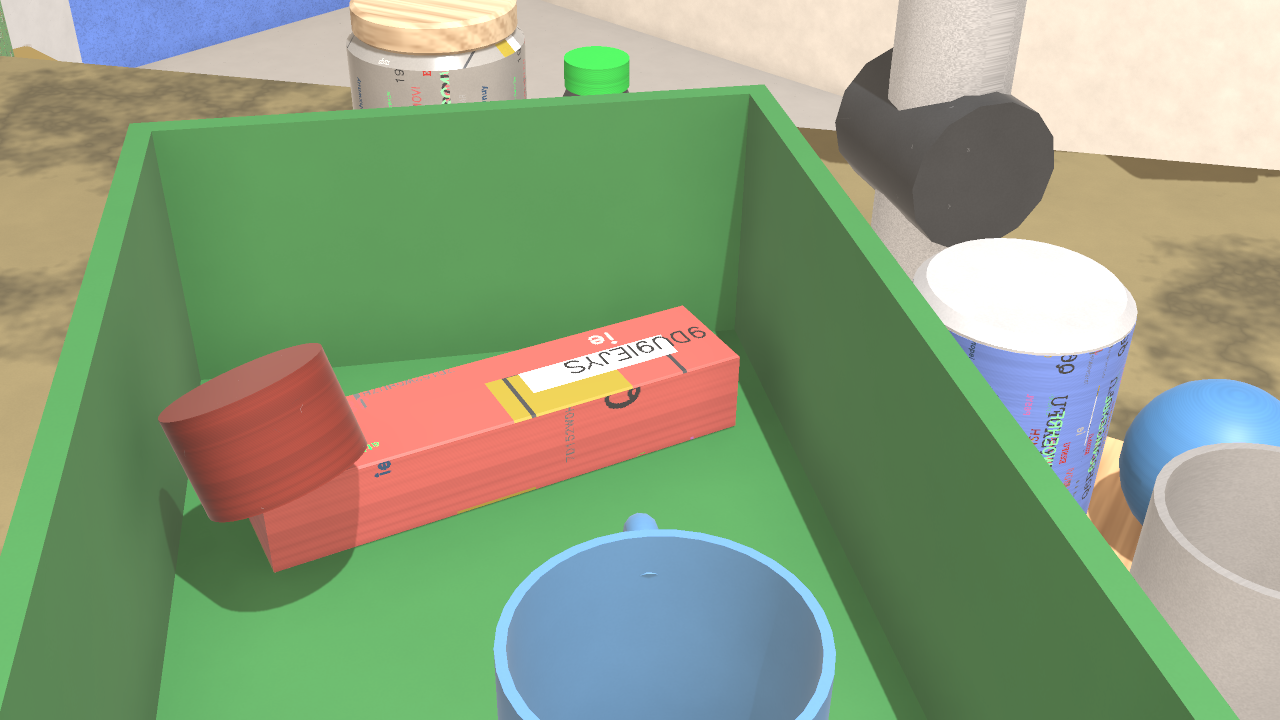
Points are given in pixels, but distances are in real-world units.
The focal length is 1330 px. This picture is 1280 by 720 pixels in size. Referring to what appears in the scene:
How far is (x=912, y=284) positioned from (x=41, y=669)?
0.27 m

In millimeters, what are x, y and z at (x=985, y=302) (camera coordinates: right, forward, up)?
(114, 437, 19)

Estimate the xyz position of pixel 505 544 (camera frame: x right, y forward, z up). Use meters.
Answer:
(-0.050, 0.494, -0.069)

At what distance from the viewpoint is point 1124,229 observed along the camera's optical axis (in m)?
0.72

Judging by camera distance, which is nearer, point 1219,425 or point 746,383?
point 1219,425

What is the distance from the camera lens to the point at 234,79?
889mm

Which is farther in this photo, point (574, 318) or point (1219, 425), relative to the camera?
point (574, 318)

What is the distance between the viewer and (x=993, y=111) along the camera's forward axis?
524 mm

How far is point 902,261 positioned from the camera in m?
0.58

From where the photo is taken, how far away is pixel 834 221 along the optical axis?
0.47 metres

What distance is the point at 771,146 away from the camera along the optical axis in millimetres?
536

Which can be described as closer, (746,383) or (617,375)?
(617,375)

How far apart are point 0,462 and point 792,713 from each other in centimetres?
35.1

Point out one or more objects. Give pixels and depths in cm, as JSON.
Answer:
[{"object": "mug", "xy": [663, 634], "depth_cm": 38.3}]

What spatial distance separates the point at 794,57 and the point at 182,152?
3037 millimetres

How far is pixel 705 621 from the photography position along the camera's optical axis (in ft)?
1.24

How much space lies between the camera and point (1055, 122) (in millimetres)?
3003

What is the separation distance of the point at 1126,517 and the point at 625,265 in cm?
23.4
